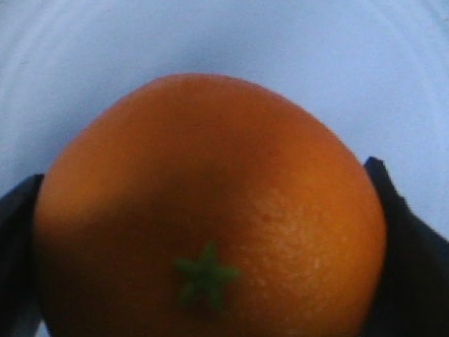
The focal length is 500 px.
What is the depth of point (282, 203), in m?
0.082
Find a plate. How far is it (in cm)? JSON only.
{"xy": [349, 0], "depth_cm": 20.7}
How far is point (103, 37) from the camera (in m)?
0.197
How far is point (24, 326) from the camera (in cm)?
9.6
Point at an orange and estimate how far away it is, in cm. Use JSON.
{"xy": [205, 177], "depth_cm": 8.2}
